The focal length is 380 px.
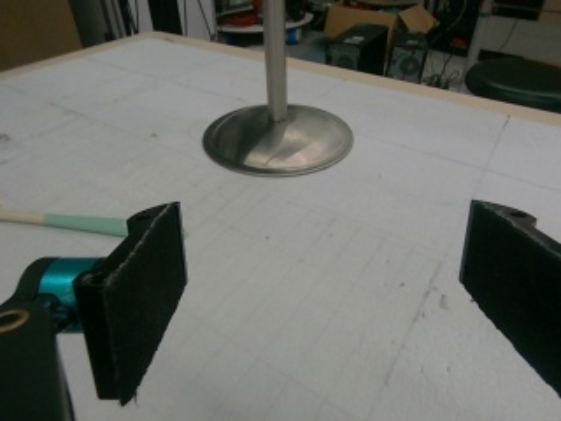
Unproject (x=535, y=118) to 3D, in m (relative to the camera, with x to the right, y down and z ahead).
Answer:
(0.278, -0.100, 0.409)

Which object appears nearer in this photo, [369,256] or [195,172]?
[369,256]

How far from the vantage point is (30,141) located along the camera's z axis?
0.380 metres

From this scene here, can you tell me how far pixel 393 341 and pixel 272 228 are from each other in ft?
0.367

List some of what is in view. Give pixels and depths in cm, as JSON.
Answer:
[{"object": "brush", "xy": [25, 216], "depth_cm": 28.2}]

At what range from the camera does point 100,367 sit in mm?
66

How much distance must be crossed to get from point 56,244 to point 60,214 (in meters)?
0.030

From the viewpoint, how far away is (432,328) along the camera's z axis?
0.207 metres

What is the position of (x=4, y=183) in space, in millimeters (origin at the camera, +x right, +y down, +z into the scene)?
(-235, -23, 324)

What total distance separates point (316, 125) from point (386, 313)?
0.217m

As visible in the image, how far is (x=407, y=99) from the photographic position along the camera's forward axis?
453 millimetres

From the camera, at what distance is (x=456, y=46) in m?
2.417

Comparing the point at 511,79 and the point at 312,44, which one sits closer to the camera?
the point at 511,79

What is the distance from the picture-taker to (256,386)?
184mm

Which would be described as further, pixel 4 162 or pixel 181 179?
pixel 4 162

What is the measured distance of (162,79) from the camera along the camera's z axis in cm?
51.0

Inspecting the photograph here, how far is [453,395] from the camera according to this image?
17.8 cm

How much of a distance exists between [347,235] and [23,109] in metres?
0.410
